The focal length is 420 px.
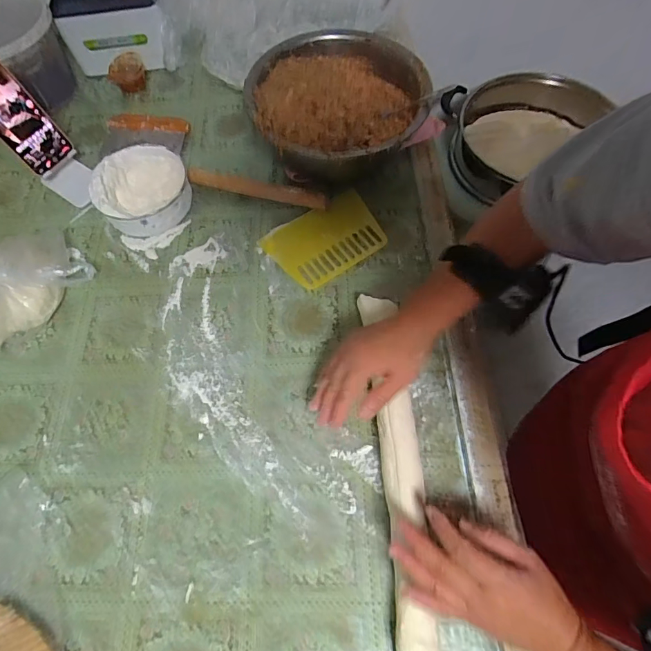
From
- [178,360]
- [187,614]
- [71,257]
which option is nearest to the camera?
[187,614]

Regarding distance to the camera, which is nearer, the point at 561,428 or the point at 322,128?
the point at 322,128

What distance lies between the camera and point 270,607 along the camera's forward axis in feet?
1.437

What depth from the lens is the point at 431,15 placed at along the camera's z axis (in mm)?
820

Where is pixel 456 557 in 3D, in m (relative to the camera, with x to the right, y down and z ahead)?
(0.109, 0.197, 0.376)

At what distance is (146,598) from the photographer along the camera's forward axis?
17.19 inches

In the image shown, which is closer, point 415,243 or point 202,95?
point 415,243

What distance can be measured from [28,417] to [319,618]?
0.419 meters

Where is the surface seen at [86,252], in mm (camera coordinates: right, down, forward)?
(-363, -111, 605)

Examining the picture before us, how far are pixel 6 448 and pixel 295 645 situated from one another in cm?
40.5

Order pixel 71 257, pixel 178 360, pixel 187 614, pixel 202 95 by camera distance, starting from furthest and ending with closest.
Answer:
1. pixel 202 95
2. pixel 71 257
3. pixel 178 360
4. pixel 187 614

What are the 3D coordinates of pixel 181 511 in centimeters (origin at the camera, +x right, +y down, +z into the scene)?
(-16.5, 21.0, 47.3)

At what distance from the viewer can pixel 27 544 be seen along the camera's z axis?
0.449 metres

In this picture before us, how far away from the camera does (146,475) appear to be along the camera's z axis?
486 millimetres

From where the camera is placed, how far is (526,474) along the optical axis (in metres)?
0.746

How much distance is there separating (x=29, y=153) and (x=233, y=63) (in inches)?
13.85

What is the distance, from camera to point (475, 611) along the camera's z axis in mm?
366

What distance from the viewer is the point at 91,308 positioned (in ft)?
1.888

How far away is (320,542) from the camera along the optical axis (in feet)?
1.506

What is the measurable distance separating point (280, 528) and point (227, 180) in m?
0.481

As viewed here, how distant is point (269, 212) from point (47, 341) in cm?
36.6

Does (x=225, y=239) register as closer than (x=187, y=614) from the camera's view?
No

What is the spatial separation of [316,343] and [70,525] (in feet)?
1.163
